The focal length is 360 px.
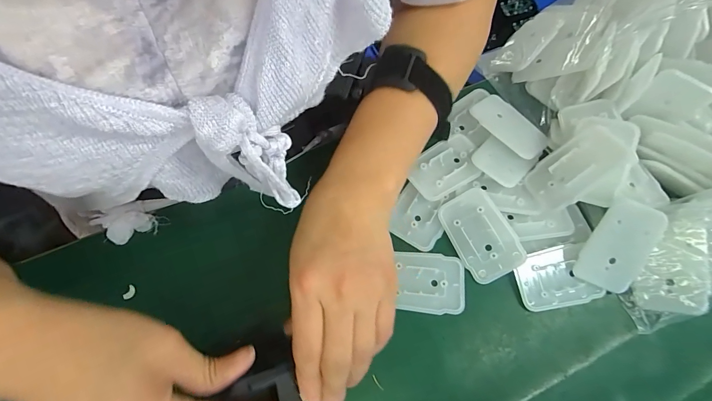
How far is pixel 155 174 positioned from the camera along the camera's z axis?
0.629 feet

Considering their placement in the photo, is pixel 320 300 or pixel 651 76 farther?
pixel 651 76

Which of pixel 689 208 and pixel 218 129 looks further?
pixel 689 208

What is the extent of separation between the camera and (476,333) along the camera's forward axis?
10.42 inches

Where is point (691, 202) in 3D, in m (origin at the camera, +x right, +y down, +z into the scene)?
(0.238, 0.002, 0.253)

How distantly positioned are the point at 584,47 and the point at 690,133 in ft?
0.346

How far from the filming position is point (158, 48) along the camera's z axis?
0.486 feet

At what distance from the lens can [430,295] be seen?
271mm

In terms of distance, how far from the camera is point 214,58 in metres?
0.160

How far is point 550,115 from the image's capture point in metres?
0.317

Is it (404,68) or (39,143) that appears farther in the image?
(404,68)

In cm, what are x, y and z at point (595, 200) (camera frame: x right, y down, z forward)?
(17.8, 0.0, 26.4)

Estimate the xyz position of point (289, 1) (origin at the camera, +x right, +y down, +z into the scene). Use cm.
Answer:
(-2.8, -8.4, 15.1)

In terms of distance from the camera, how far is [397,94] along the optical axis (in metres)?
0.251

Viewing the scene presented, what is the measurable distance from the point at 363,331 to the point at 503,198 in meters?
0.163

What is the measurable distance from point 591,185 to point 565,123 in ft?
0.210

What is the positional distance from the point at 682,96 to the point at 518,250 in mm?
173

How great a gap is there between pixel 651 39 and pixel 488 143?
0.521 feet

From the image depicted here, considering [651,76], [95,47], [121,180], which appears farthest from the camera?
[651,76]

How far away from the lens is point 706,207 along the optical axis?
0.812ft

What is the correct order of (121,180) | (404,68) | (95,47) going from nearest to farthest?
(95,47), (121,180), (404,68)

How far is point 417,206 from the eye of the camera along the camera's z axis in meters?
0.295

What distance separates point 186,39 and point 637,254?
1.038 ft
